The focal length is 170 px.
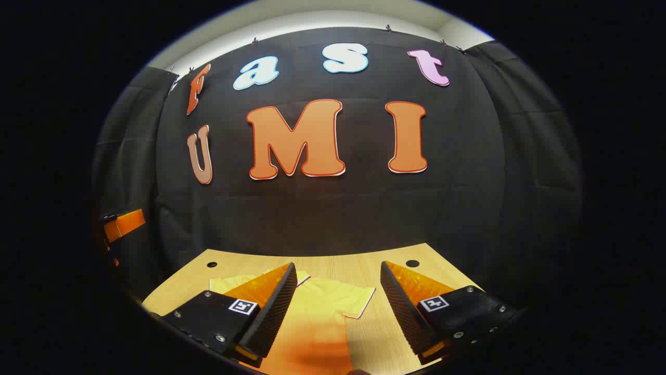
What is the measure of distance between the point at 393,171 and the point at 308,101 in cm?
40.5

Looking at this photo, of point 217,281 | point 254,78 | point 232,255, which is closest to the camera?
point 217,281

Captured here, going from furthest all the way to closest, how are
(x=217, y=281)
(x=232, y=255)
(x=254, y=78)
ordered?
(x=232, y=255), (x=254, y=78), (x=217, y=281)

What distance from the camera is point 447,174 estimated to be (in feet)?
1.817

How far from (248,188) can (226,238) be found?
32.3 cm

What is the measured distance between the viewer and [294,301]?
360mm

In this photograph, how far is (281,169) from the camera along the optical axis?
553 mm

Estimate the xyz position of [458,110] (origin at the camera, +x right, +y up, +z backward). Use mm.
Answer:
(530, 396, -479)

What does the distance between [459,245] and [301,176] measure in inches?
33.87

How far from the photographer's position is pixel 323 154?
0.536m

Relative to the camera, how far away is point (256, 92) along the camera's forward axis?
1.554ft

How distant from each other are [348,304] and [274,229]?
427 millimetres

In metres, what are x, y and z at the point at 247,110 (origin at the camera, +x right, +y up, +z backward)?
(-0.324, 0.344, -0.494)

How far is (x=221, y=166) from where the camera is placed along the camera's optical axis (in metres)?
0.555

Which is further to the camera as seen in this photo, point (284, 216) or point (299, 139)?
point (284, 216)

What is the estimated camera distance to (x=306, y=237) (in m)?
0.630

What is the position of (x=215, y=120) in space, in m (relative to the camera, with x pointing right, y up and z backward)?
(-0.497, 0.338, -0.503)

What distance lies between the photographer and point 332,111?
496 mm

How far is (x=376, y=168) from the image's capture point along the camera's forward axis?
551mm

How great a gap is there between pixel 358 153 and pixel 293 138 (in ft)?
0.733

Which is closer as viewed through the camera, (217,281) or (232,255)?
(217,281)

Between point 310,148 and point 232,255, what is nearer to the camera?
point 310,148

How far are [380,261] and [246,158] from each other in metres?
0.664
